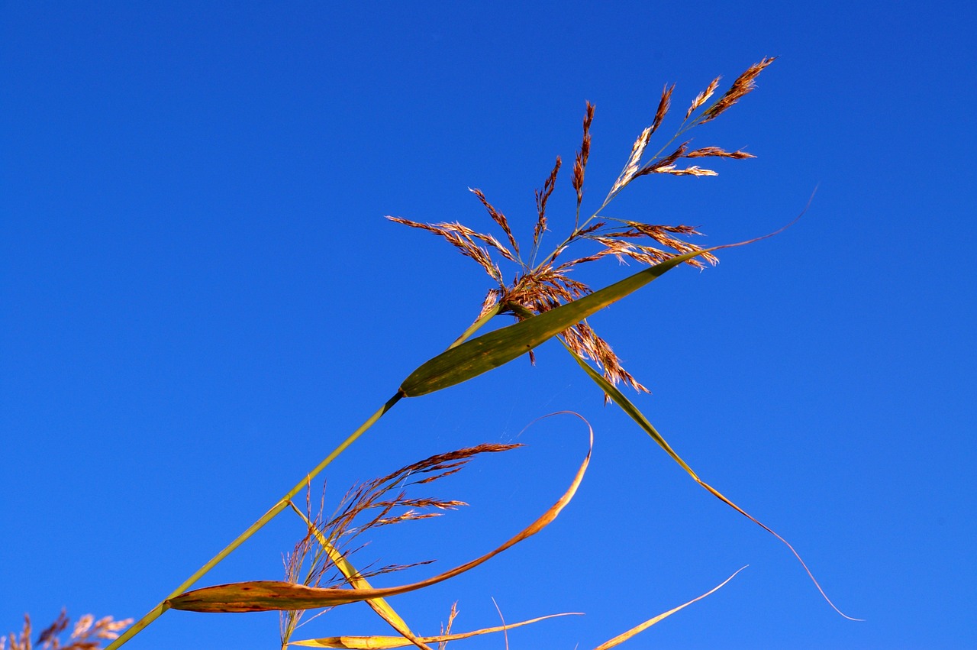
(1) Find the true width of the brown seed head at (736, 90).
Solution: 11 mm
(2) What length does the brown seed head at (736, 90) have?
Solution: 73 mm
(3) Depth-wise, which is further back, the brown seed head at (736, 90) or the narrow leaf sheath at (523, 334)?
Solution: the brown seed head
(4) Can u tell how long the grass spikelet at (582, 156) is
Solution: 83 mm
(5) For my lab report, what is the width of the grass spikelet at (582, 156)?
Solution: 9 mm
